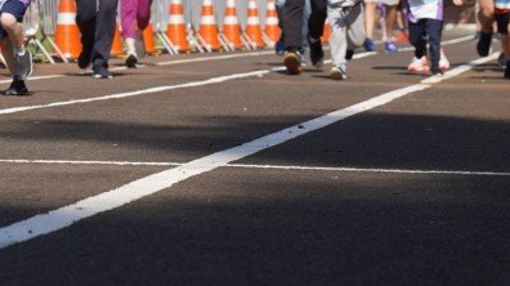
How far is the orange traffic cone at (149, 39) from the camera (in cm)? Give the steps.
Endpoints: (149, 24), (154, 55)
Physical size: about 38.2 cm
Apparent size = sqrt((154 - 149)^2 + (55 - 24)^2) = 31 px
Focal length: about 1970 px
Distance = focal length * physical size / apparent size = 1970 * 38.2 / 31 = 2427.5 cm
